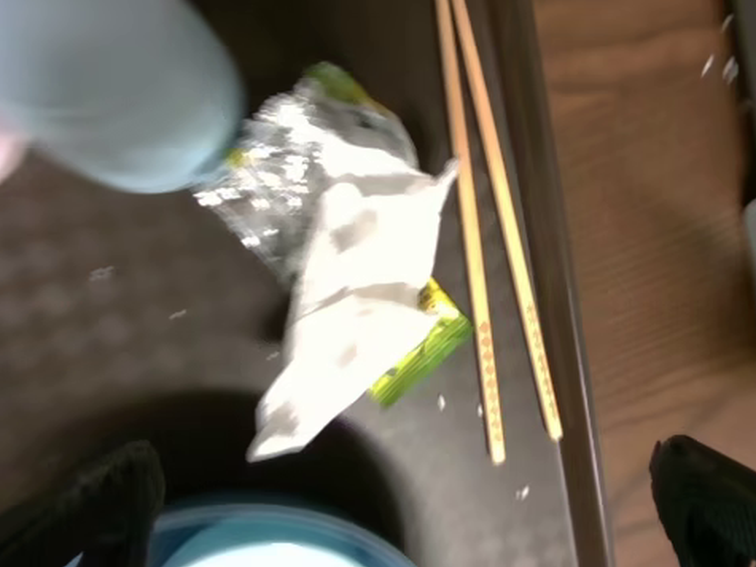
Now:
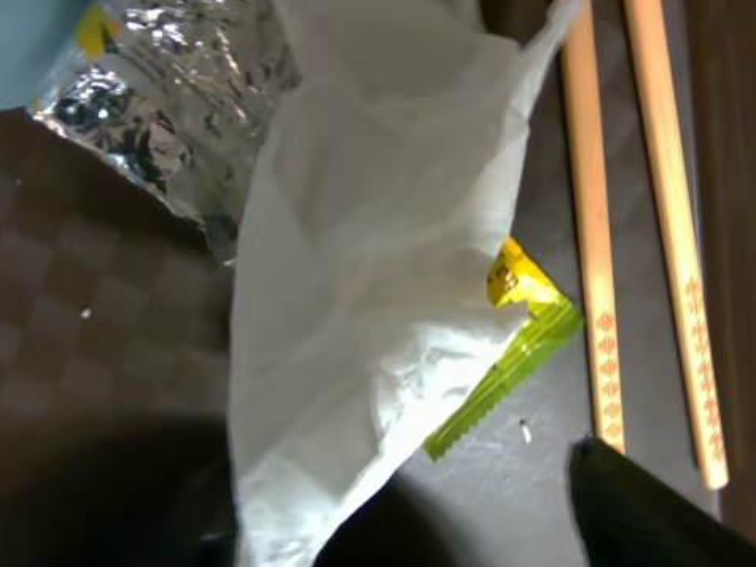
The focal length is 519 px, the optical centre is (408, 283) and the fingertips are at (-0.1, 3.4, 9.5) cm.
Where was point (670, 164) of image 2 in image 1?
[513, 240]
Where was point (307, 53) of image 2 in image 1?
[335, 172]
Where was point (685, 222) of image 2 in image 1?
[523, 271]
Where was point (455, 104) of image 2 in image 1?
[407, 206]
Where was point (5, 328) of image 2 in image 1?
[124, 323]
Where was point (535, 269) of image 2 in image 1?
[445, 297]
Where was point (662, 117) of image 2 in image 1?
[507, 215]
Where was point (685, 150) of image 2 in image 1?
[520, 234]
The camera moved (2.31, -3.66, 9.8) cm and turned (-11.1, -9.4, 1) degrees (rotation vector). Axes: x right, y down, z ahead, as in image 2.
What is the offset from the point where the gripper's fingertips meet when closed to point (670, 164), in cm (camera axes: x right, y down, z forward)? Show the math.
In image 1: (513, 240)
Lens distortion: small
Corrected for the turn = (513, 240) rotated by (11.1, 9.4, -1) degrees = (610, 128)
Disparity in x = 610 - 670 = -60 px
Pixels from centre = 610 - 408 = 202 px
Depth = (focal length × move right - pixels from centre × move ahead) / disparity = (519 × 2.31 - 202 × 9.8) / (-60) = (1198.89 - 1979.6) / (-60) = -780.71 / (-60) = 13.0 cm
Right of the camera = (x - centre x) × depth / focal length = (670 - 408) × 13.0 / 519 = 6.6 cm
Down from the camera = (y - centre y) × depth / focal length = (164 - 283) × 13.0 / 519 = -3.0 cm
Offset = (right, down, depth) - fingertips = (6.6, -3.0, 13.0) - (-0.1, 3.4, 9.5) = (6.7, -6.4, 3.5) cm
Would closing now pinch that exact spot? no
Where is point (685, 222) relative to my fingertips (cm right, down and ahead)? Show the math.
In image 1: (523, 271)
Lens distortion: small
Corrected for the turn = (523, 271) rotated by (11.1, 9.4, -1) degrees = (620, 162)
Disparity in x = 620 - 685 = -65 px
Pixels from centre = 620 - 408 = 212 px
Depth = (focal length × move right - pixels from centre × move ahead) / disparity = (519 × 2.31 - 212 × 9.8) / (-65) = (1198.89 - 2077.6) / (-65) = -878.71 / (-65) = 13.5 cm
Right of the camera = (x - centre x) × depth / focal length = (685 - 408) × 13.5 / 519 = 7.2 cm
Down from the camera = (y - centre y) × depth / focal length = (222 - 283) × 13.5 / 519 = -1.6 cm
Offset = (right, down, depth) - fingertips = (7.2, -1.6, 13.5) - (-0.1, 3.4, 9.5) = (7.3, -5.0, 4.0) cm
Would closing now pinch that exact spot? no
